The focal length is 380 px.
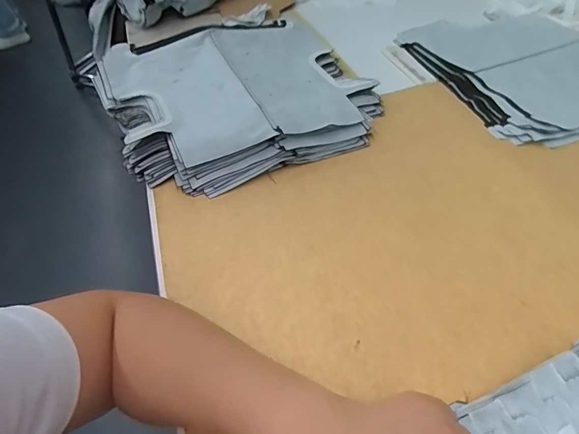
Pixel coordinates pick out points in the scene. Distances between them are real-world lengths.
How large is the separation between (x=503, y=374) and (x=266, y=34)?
610 mm

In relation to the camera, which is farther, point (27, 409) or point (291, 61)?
point (291, 61)

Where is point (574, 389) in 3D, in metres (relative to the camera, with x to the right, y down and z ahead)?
(0.228, 0.138, 0.303)

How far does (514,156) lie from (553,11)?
0.496 m

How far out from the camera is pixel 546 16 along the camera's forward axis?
780mm

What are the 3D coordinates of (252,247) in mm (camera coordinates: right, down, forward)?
(-41, 34, 413)

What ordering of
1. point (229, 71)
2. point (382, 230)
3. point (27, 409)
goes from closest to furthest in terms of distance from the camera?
point (27, 409)
point (382, 230)
point (229, 71)

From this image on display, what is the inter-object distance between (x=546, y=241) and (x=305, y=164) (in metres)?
0.292

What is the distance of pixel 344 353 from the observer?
342mm

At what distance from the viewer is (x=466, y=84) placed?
0.626 meters

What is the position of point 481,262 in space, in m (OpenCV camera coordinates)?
(0.204, 0.049, 0.402)

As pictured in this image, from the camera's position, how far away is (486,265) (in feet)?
1.316

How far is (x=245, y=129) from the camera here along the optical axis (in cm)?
48.3

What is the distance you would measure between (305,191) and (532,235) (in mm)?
263

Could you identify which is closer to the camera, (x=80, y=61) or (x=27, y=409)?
(x=27, y=409)

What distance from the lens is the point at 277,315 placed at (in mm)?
367

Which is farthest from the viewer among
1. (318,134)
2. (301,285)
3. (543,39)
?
(543,39)

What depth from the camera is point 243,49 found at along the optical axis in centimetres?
60.2

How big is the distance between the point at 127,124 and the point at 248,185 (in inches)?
9.17

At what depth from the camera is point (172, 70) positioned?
58.6cm

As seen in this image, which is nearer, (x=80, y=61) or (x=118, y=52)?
(x=118, y=52)

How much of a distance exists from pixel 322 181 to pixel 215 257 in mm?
166

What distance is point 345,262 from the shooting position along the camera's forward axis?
1.320 feet
